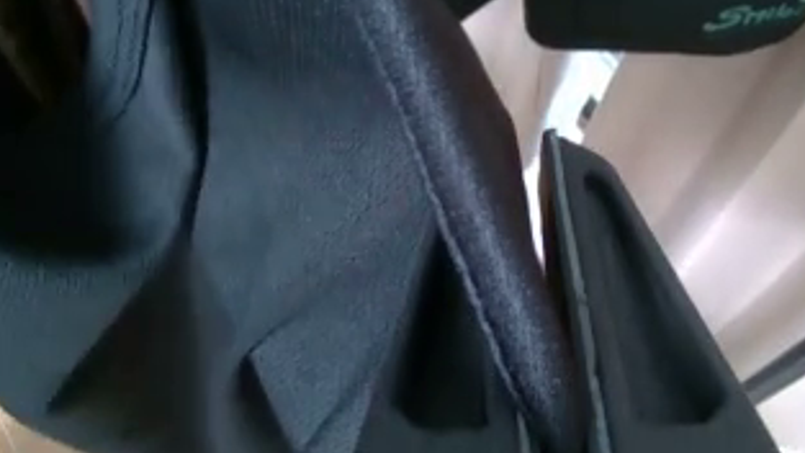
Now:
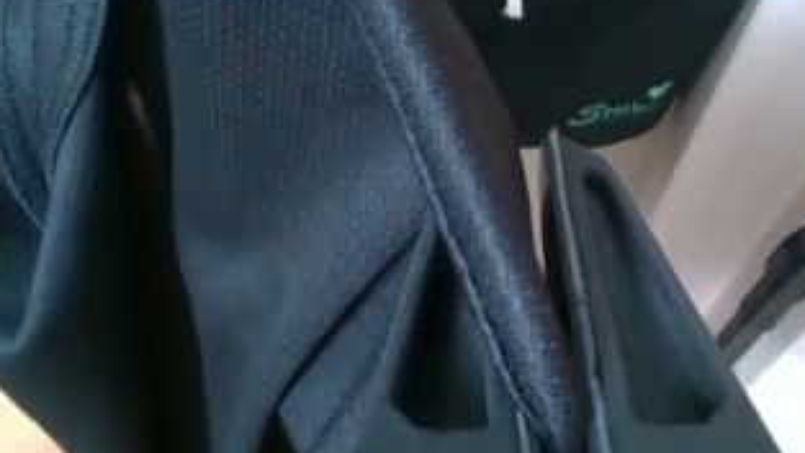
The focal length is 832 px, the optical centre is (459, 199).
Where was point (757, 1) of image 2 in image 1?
out of view
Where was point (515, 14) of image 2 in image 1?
out of view
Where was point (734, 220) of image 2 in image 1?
out of view
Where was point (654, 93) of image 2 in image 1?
out of view
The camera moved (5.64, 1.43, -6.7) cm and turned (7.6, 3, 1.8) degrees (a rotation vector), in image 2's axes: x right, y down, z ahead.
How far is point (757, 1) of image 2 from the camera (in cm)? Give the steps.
In image 1: out of view, so can't triangulate
Depth by eye ≈ 61.9 cm
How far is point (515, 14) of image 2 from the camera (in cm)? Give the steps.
In image 1: out of view, so can't triangulate
Depth by eye ≈ 61.0 cm
